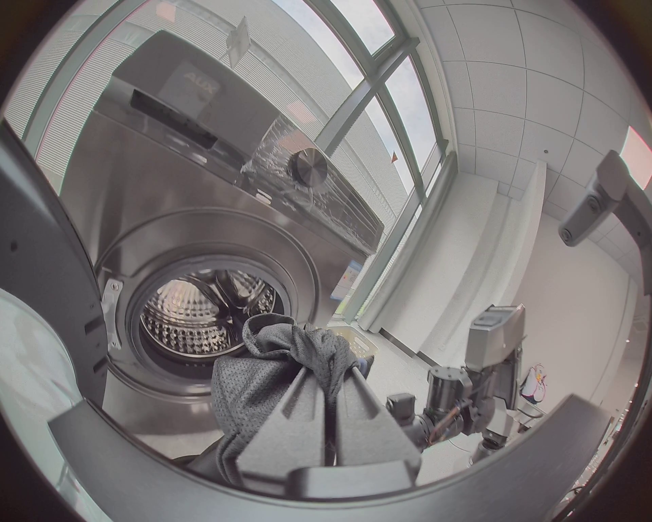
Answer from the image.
<question>what is distance of pixel (377, 317) to the camera
Use m. Reply in plain English.</question>
<answer>Roughly 2.26 m.</answer>
<question>Which is farther away in this picture, pixel (372, 143) or pixel (204, 385)? Reply in plain English.</question>
<answer>I think pixel (372, 143).</answer>
<question>Quick one: pixel (364, 119) or pixel (408, 277), which is farther out from the camera? Reply in plain English.</question>
<answer>Pixel (408, 277), it's more distant.</answer>
<question>pixel (332, 107) further from lens than pixel (453, 340)
(yes/no)</question>
<answer>No.</answer>
<question>How far would I have to move to get from pixel (364, 119) to pixel (372, 143) in a straight line, in m? Reply in plain English.</question>
<answer>That's roughly 0.22 m.</answer>
